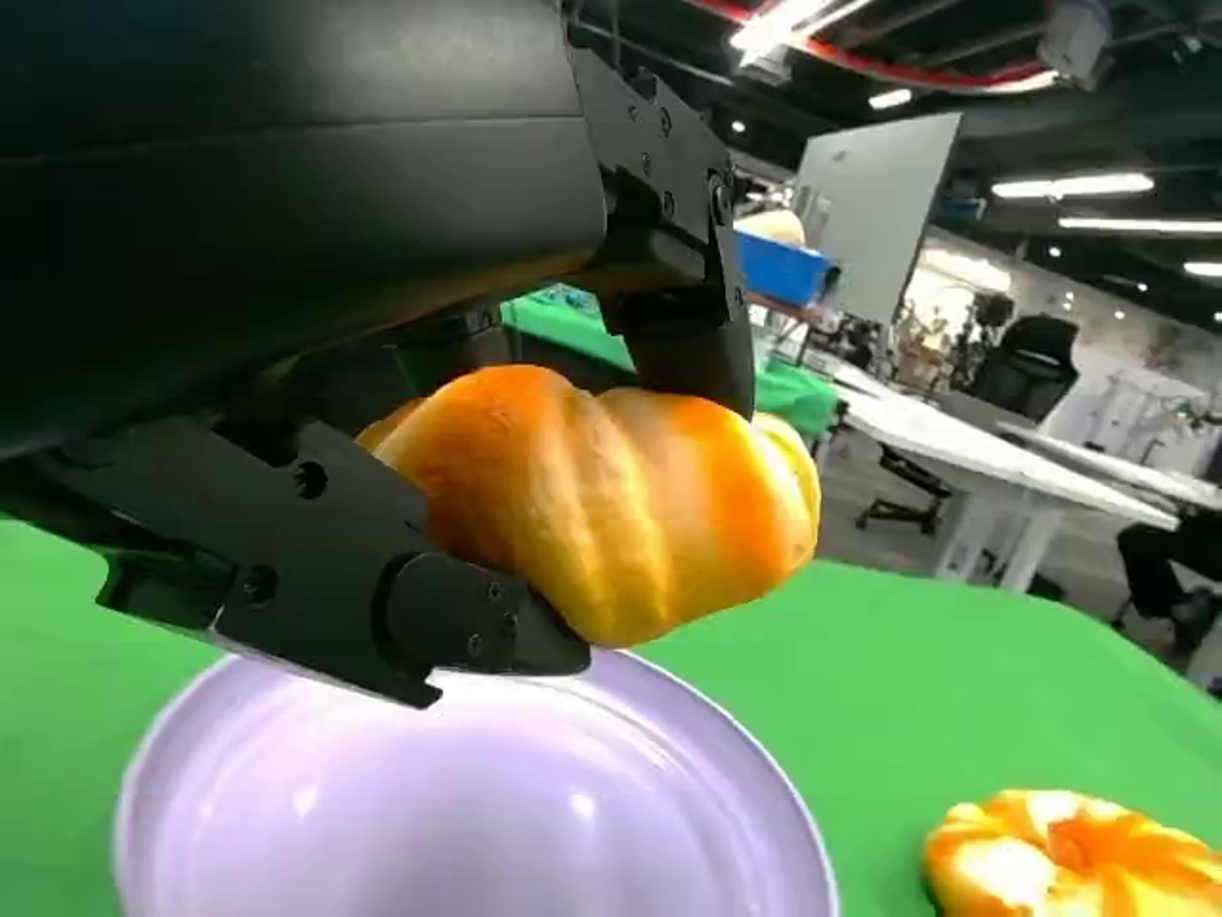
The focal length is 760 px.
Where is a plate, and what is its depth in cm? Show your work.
Location: (480, 805)
Edge pixels: (123, 784), (791, 784)
Span in pixels = 791 - 123 = 668 px
True span ≈ 19.2 cm
Distance = focal length · true span / span in pixels = 760 · 19.2 / 668 = 21.8 cm
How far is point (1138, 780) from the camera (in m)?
0.388
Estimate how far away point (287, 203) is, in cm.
6.1
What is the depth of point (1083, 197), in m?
5.038
